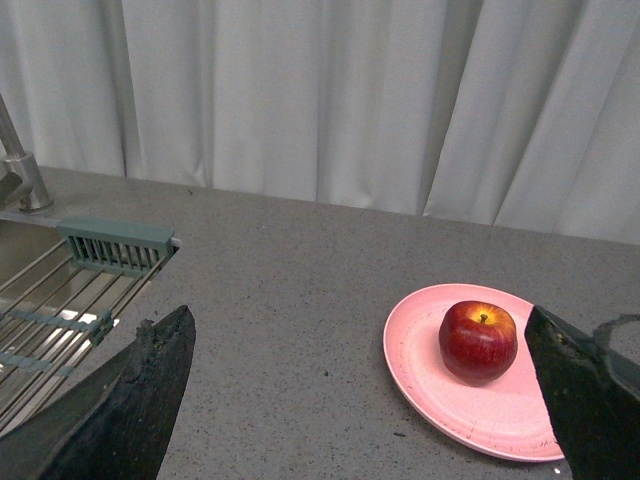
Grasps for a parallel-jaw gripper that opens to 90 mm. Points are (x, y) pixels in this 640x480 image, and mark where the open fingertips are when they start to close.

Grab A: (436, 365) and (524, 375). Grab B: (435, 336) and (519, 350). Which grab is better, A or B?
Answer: B

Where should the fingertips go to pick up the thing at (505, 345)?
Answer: [[434, 324], [522, 358]]

